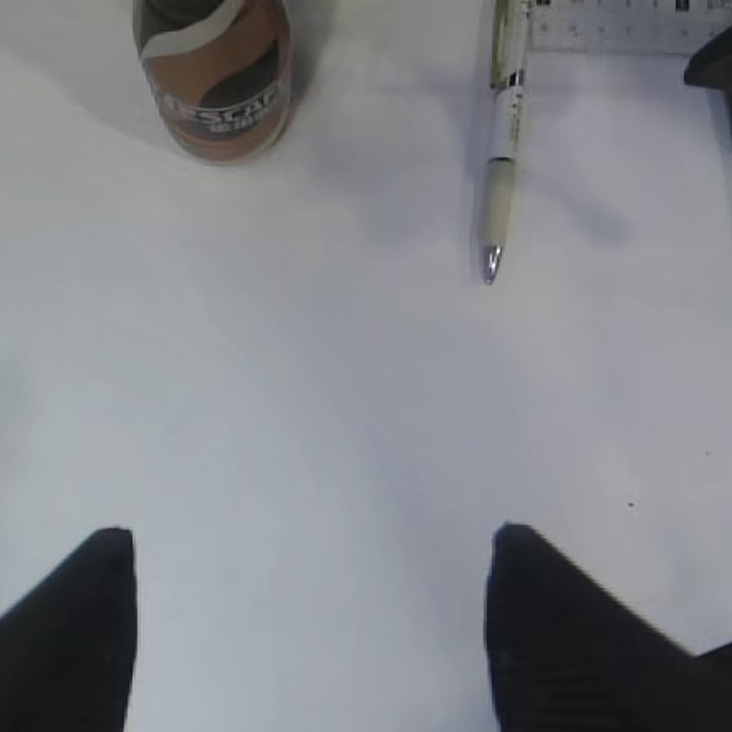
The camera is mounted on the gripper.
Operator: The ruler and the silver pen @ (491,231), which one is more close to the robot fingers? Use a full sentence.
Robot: Between the ruler and the silver pen @ (491,231), my fingertips are closest to the silver pen.
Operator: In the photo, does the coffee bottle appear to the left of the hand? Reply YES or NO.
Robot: YES
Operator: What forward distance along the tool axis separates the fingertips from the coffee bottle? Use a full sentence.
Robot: Moving straight along its axis, the tool tip reaches the level of the coffee bottle after 18.7 centimeters.
